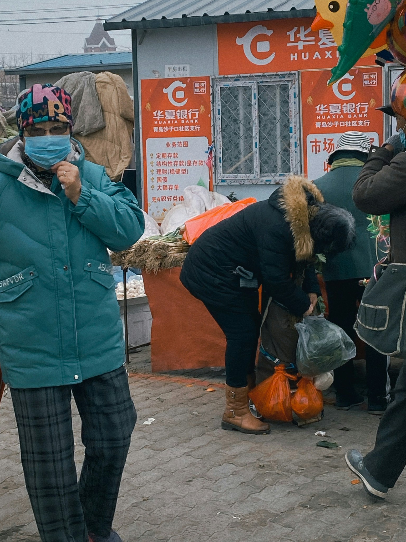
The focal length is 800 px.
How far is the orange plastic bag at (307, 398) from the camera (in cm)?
540.2
